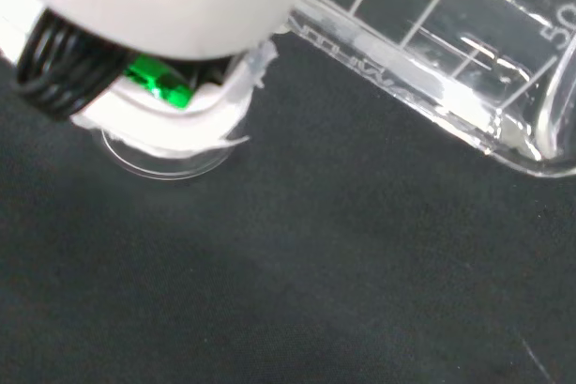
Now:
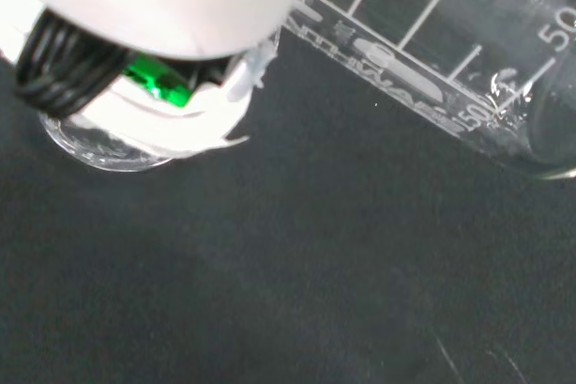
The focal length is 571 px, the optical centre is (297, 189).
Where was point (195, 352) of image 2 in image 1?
[251, 357]
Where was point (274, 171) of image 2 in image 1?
[325, 171]
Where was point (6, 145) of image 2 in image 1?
[60, 162]
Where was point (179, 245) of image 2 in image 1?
[230, 249]
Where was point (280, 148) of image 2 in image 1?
[329, 148]
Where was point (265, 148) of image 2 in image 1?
[313, 149]
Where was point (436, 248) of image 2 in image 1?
[513, 241]
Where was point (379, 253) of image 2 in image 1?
[446, 249]
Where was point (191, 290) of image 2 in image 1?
[244, 294]
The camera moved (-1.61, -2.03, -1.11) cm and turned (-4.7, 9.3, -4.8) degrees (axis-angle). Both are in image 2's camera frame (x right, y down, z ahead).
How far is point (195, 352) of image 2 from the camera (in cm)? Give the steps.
In image 1: (251, 357)
Lens distortion: small
With the camera's turn undone = (251, 357) rotated by (4.7, -9.3, 4.8) degrees = (145, 303)
Shift in x = 145 - 195 = -50 px
Pixels from centre = 145 - 297 = -152 px
Depth = (focal length * move right - pixels from centre * move ahead) / shift = (571 * (-1.61) - (-152) * (-1.11)) / (-50) = (-919.31 - 168.72) / (-50) = -1088.03 / (-50) = 21.8 cm
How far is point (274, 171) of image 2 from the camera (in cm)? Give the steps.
In image 1: (325, 171)
Lens distortion: small
With the camera's turn undone = (325, 171) rotated by (4.7, -9.3, 4.8) degrees = (235, 122)
Shift in y = 122 - 171 = -49 px
Pixels from centre = 122 - 189 = -67 px
Depth = (focal length * move down - pixels from centre * move ahead) / shift = (571 * (-2.03) - (-67) * (-1.11)) / (-49) = (-1159.13 - 74.37) / (-49) = -1233.5 / (-49) = 25.2 cm
